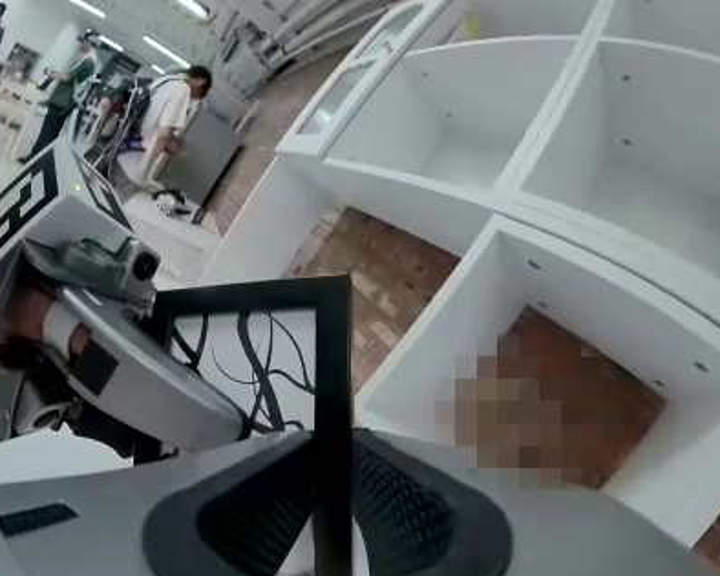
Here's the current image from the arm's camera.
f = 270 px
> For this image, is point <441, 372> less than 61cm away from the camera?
yes
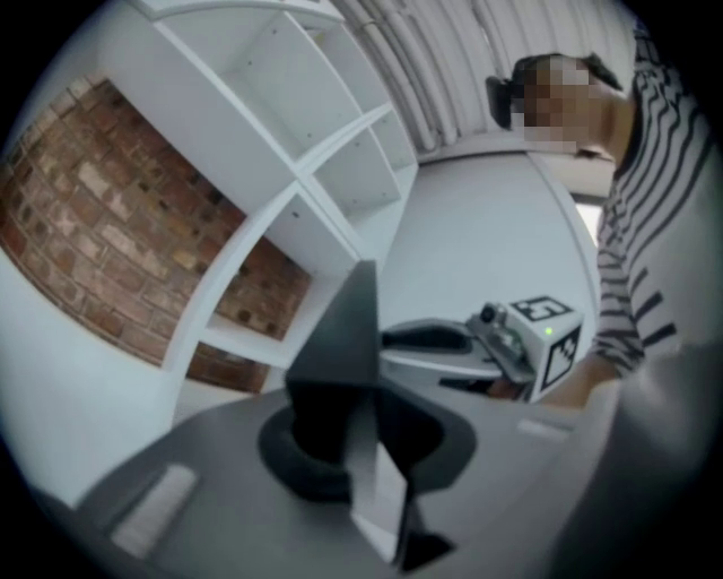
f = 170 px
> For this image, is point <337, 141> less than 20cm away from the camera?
no
